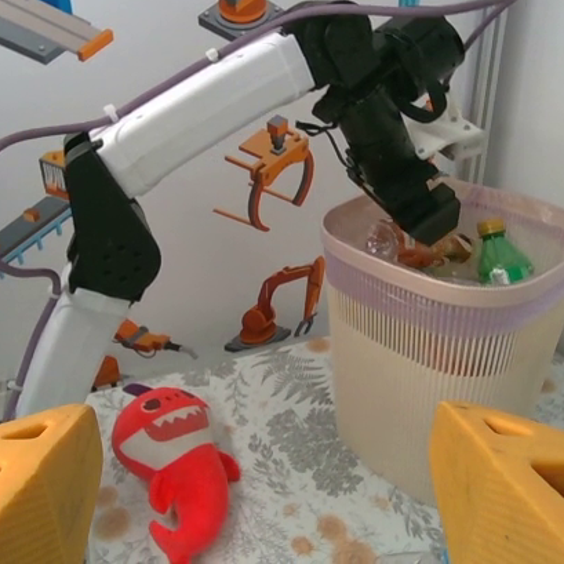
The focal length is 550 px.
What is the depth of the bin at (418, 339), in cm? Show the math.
Real span ≈ 23.5 cm
Opposite edges: (328, 300), (546, 373)
Apparent span = sqrt((546 - 328)^2 + (373 - 300)^2) = 230 px
Depth = focal length * real span / apparent span = 550 * 23.5 / 230 = 56.2 cm
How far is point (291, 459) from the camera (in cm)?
67.8
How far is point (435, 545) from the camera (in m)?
0.568
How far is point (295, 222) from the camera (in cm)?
90.0
